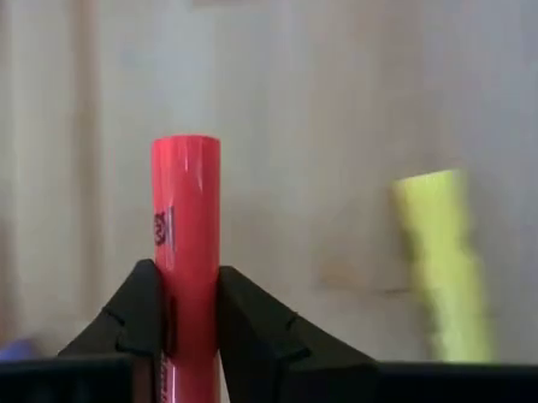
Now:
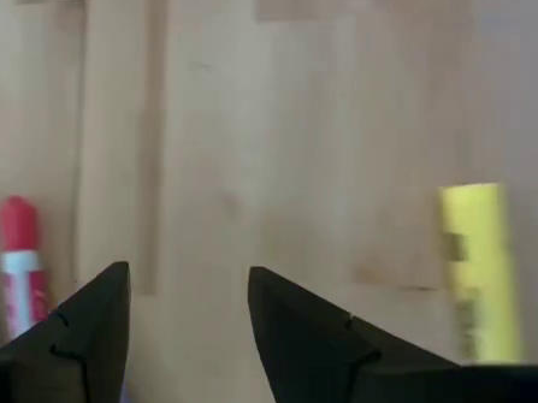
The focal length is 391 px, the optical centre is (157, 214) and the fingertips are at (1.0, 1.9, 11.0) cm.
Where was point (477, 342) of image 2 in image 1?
[438, 346]
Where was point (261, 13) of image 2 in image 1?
[198, 2]
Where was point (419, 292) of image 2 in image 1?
[385, 297]
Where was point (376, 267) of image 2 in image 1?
[341, 271]
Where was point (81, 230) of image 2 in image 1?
[17, 252]
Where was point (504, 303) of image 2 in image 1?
[469, 304]
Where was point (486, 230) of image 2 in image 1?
[444, 223]
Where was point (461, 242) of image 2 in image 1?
[420, 238]
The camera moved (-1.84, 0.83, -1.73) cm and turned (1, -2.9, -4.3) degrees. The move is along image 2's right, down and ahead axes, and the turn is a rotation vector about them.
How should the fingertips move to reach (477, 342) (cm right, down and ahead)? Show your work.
Match in image 1: (438, 346)
Lens distortion: small
Corrected for the turn = (438, 346) rotated by (-1, 2.9, 4.3) degrees = (460, 381)
Disparity in y = 381 - 342 = 39 px
Pixels from centre = 381 - 214 = 167 px
Depth = (focal length * move down - pixels from centre * move ahead) / disparity = (391 * 0.83 - 167 * (-1.73)) / 39 = (324.53 - (-288.91)) / 39 = 613.44 / 39 = 15.7 cm
Right of the camera ≈ 13.0 cm
Down from the camera ≈ 5.2 cm
From the fingertips = (right, down, depth) - fingertips = (13.0, 5.2, 15.7) - (1.0, 1.9, 11.0) = (12.0, 3.3, 4.7) cm
Would the fingertips close on that exact spot? no
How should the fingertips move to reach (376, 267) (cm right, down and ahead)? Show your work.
Match in image 1: (341, 271)
Lens distortion: small
Corrected for the turn = (341, 271) rotated by (-1, 2.9, 4.3) degrees = (361, 294)
Disparity in y = 294 - 267 = 27 px
Pixels from centre = 294 - 214 = 80 px
Depth = (focal length * move down - pixels from centre * move ahead) / disparity = (391 * 0.83 - 80 * (-1.73)) / 27 = (324.53 - (-138.4)) / 27 = 462.93 / 27 = 17.1 cm
Right of the camera = (x - centre x) * depth / focal length = (376 - 157) * 17.1 / 391 = 9.6 cm
Down from the camera = (y - centre y) * depth / focal length = (267 - 214) * 17.1 / 391 = 2.3 cm
From the fingertips = (right, down, depth) - fingertips = (9.6, 2.3, 17.1) - (1.0, 1.9, 11.0) = (8.6, 0.4, 6.1) cm
Would the fingertips close on that exact spot? no
